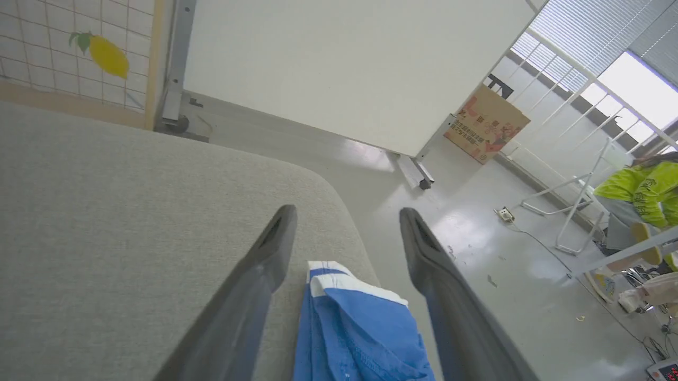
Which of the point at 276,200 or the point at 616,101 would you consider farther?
the point at 616,101

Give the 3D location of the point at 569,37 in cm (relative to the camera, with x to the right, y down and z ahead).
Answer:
(192.4, -127.0, 209.1)

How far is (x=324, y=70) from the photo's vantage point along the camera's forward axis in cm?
94.1

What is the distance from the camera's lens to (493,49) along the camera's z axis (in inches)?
41.80

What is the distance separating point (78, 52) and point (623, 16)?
3.244 metres

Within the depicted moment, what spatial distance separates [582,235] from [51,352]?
2952mm

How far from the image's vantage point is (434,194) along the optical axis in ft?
4.769

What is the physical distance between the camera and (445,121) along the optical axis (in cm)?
127.6

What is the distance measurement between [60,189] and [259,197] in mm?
173

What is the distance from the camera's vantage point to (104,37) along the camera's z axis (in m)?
0.564

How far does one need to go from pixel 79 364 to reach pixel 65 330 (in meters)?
0.023

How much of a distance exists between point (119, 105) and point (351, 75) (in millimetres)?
729

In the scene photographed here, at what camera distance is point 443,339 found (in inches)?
2.64

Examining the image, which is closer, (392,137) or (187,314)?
(187,314)

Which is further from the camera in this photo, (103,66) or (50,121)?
(103,66)

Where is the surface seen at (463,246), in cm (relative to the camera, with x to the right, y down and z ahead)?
(58.6, 26.8, 121.9)

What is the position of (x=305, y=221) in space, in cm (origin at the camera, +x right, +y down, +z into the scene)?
(-4.1, 4.1, 32.8)

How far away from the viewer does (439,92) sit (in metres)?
1.146

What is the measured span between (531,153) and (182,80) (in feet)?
9.536

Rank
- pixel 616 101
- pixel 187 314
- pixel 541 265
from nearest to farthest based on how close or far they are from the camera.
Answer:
pixel 187 314 → pixel 541 265 → pixel 616 101

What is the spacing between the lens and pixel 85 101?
644 millimetres

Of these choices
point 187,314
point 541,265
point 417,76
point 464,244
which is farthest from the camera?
point 541,265

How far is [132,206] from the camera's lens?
8.87 inches
